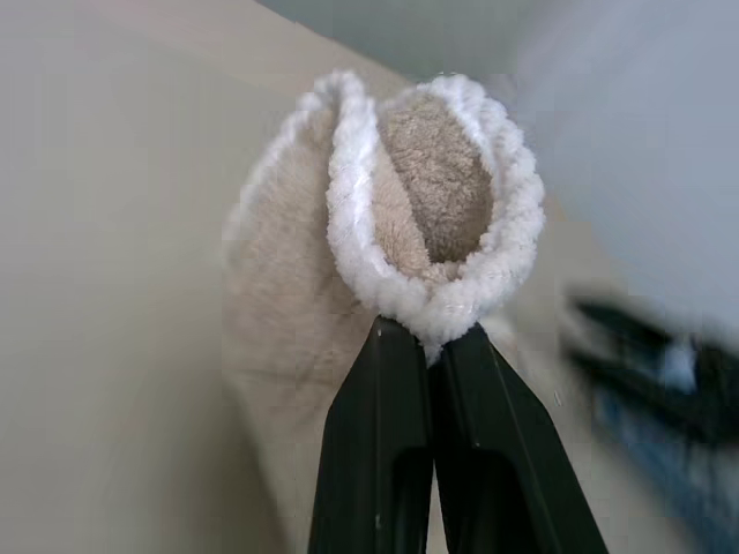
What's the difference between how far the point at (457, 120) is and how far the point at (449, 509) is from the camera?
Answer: 3.5 centimeters.
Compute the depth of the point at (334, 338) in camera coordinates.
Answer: 10.6 centimeters.
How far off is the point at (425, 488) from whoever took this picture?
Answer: 6.3 centimeters.
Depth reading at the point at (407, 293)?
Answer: 7.8 centimeters.
